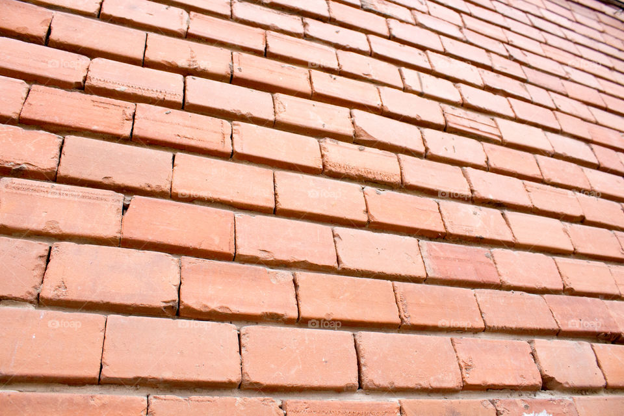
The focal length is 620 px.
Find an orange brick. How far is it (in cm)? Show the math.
Position in the image: (170, 353)
Edge pixels: (104, 349), (239, 357)
Apparent size = sqrt((239 - 104)^2 + (357 - 349)^2) = 135 px
Actual size: about 17.5 cm
Distance from the camera = focal length * actual size / apparent size = 620 * 17.5 / 135 = 80.4 cm
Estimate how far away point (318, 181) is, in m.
1.01
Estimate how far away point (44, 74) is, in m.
0.92
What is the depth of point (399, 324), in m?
0.94
